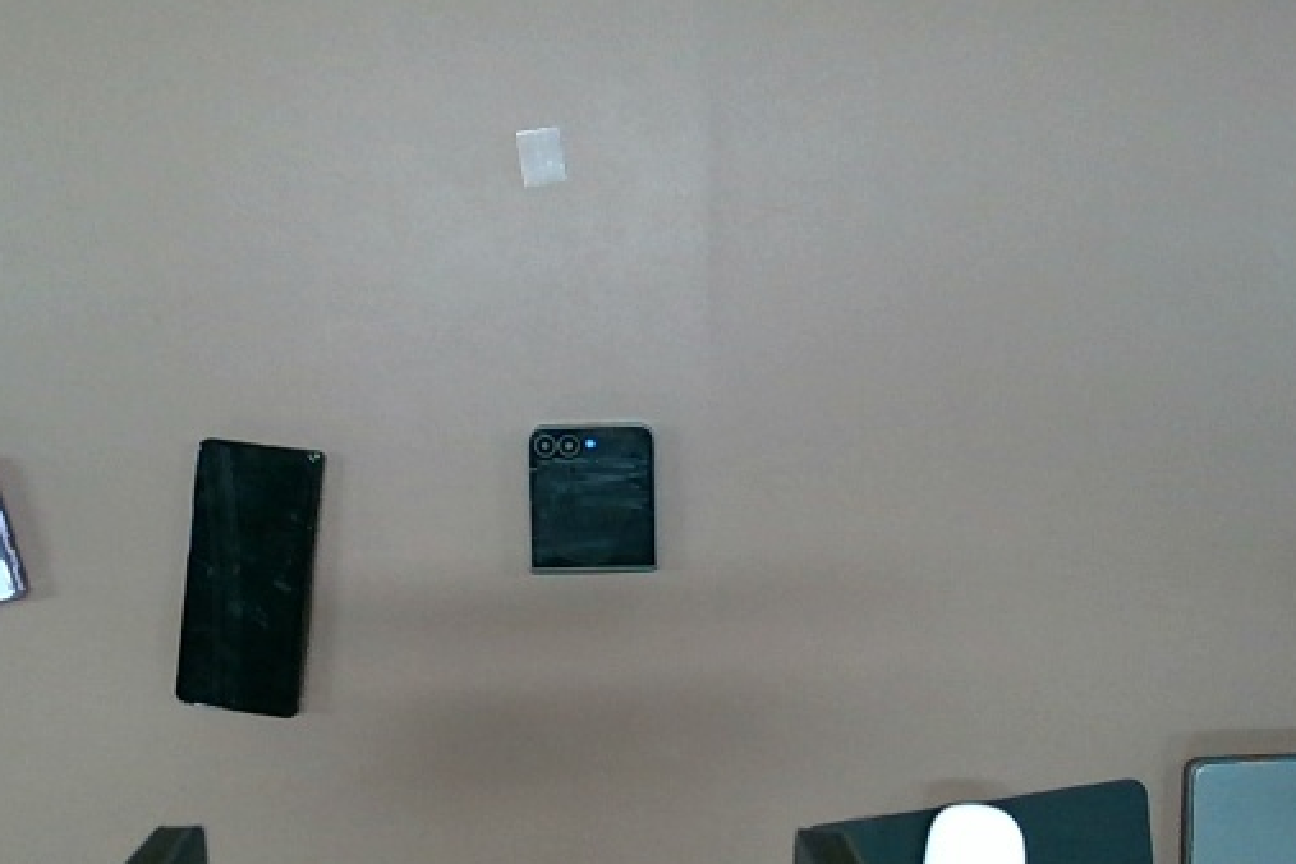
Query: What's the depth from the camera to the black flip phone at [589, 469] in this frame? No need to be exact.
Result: ~57cm
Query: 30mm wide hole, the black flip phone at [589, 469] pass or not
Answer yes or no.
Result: no
